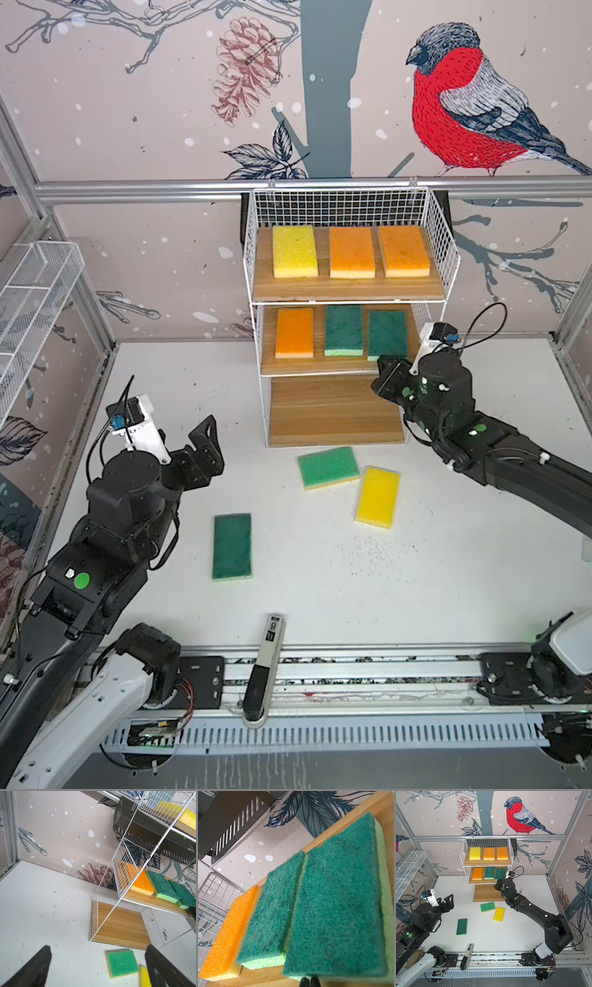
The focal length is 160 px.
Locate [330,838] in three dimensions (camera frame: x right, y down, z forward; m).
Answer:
(0.034, -0.045, 0.156)

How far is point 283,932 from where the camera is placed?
0.135m

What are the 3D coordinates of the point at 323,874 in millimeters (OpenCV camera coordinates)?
(23, -11, 133)

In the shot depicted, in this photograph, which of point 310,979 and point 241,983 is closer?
point 310,979

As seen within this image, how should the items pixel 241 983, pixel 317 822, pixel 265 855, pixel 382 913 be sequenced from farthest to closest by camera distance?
pixel 265 855
pixel 317 822
pixel 241 983
pixel 382 913

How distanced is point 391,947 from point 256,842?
1.522 ft

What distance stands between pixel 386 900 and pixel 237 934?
0.173m

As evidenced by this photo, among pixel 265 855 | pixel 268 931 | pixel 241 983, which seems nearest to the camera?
pixel 268 931

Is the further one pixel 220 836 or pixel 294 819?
pixel 294 819

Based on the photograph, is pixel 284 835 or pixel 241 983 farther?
pixel 284 835

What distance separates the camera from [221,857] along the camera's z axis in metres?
0.324

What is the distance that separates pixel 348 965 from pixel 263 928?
98 mm

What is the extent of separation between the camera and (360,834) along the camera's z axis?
0.125 metres

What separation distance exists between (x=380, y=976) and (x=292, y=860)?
0.154 metres

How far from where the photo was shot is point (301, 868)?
178 mm

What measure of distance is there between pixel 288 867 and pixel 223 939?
0.414 feet

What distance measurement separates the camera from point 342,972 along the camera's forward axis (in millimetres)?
80

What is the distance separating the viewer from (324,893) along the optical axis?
120mm

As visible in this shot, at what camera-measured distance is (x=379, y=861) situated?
10.5 cm

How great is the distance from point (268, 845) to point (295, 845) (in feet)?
0.260

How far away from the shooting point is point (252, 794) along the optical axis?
227 mm

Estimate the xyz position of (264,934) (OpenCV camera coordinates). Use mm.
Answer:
(-28, 39, 151)

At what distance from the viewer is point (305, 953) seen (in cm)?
10.4
